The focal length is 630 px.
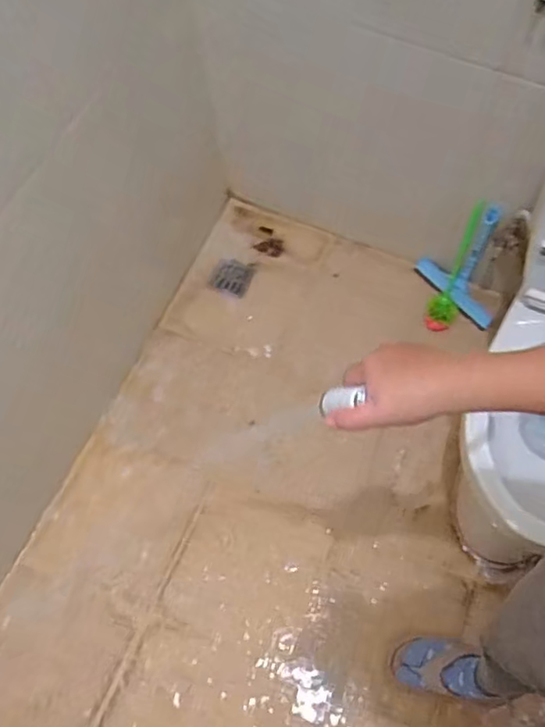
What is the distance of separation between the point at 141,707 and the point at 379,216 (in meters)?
1.182

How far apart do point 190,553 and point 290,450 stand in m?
0.301

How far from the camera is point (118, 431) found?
4.586 feet

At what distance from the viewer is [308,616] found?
3.982 ft

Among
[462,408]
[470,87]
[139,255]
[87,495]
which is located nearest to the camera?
[462,408]

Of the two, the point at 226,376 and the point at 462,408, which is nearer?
the point at 462,408

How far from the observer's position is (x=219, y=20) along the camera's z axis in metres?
1.226

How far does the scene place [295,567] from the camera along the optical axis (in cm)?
125.9

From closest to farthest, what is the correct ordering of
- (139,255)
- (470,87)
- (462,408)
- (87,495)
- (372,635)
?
(462,408) < (470,87) < (372,635) < (87,495) < (139,255)

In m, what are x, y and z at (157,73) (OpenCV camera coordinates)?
(-0.217, -0.570, 1.323)

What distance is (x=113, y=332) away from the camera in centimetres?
148.5

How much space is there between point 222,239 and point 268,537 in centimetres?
72.9

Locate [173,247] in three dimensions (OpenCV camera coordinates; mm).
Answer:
(-222, -269, 1541)

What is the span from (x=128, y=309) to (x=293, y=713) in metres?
0.926

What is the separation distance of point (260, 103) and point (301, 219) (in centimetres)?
33.1

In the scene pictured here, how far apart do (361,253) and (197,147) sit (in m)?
0.454

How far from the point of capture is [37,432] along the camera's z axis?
138.4 cm

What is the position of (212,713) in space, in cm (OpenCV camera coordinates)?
(-10.8, 65.5, 115.4)

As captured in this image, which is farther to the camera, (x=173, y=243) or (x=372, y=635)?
(x=173, y=243)

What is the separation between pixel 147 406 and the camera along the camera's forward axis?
141.6 centimetres

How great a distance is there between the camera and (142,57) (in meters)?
1.297

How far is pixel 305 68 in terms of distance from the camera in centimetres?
124.5
